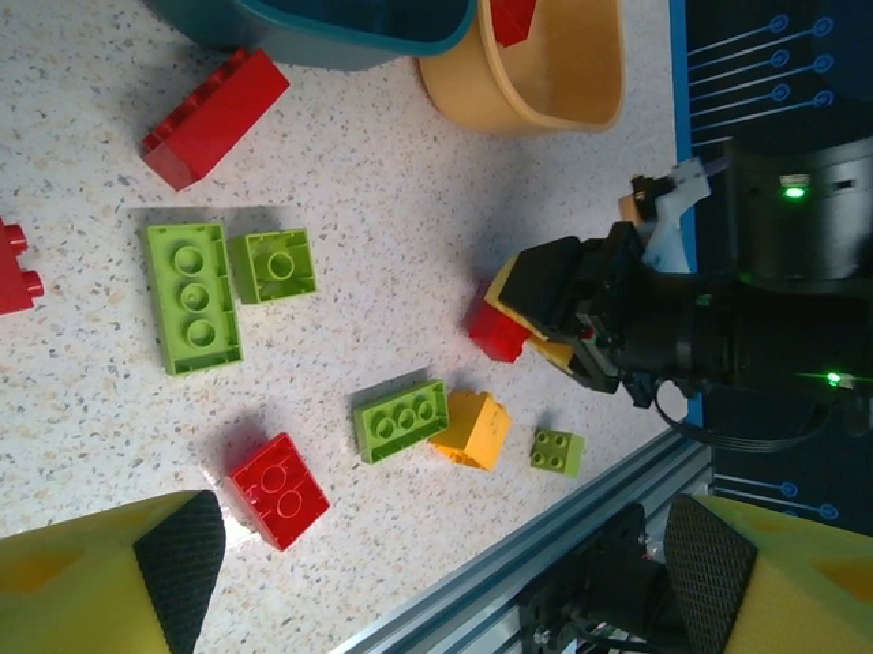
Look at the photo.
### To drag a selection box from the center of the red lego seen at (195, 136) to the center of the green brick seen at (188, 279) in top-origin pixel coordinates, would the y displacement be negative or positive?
positive

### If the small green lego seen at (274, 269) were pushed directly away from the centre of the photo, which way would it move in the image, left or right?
left

